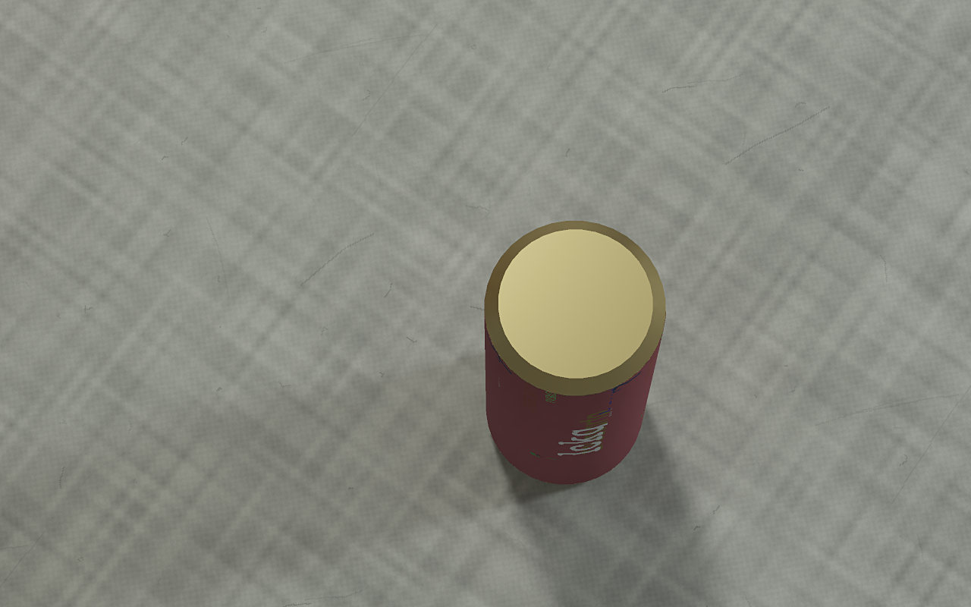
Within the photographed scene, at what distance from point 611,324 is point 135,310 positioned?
211 mm

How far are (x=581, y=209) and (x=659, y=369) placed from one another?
63mm

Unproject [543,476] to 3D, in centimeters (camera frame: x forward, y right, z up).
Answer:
(86.4, 1.9, -5.7)

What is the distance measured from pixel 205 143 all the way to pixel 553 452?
179mm

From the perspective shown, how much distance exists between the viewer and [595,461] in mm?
846

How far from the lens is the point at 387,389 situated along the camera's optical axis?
2.909 ft

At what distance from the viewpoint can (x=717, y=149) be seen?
910 mm

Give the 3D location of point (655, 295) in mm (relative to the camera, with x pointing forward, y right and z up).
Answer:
(757, 49, 2)

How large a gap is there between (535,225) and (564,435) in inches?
4.79

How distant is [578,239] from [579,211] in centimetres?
14.4

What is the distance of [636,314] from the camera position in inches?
29.70

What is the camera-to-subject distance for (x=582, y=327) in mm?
753

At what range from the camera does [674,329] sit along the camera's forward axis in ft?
2.93

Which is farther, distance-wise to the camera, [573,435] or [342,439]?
[342,439]

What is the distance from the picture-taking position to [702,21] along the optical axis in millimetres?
923

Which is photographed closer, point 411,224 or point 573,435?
point 573,435

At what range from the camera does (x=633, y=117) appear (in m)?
0.91

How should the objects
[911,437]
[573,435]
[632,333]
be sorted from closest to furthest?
[632,333]
[573,435]
[911,437]

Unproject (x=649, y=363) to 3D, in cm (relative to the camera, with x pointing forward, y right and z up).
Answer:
(76.2, 4.8, -1.7)

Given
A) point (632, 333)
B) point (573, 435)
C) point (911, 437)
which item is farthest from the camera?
point (911, 437)

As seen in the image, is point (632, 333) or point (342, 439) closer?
point (632, 333)

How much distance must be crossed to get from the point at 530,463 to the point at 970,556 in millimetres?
152

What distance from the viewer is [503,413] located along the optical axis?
0.82m
